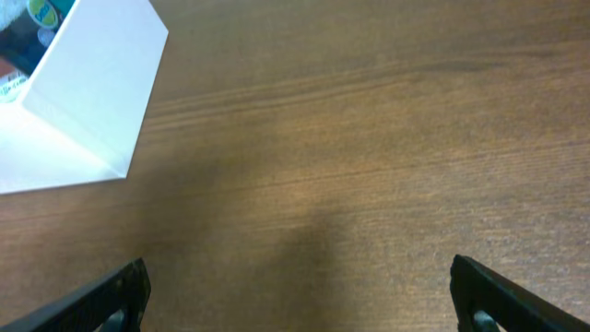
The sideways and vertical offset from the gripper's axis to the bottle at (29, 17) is 7.9 inches to the left and 3.1 inches up.
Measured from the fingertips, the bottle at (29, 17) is 11.0 inches away.
